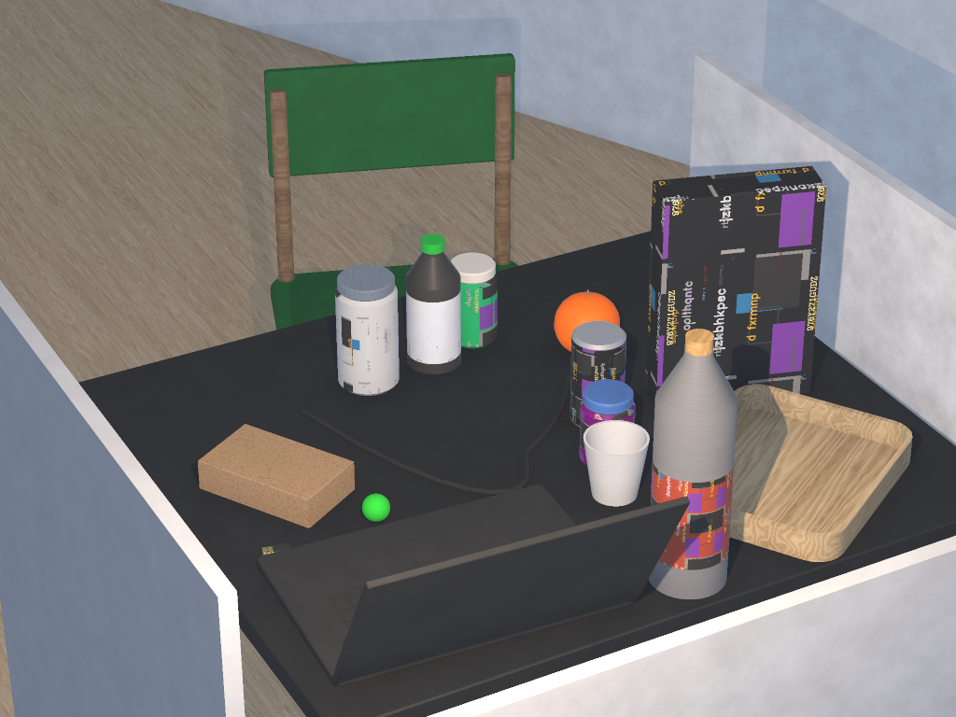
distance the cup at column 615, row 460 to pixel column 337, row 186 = 2.86 m
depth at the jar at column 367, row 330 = 3.05 m
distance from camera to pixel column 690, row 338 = 2.62 m
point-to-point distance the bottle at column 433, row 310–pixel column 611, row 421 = 0.31 m
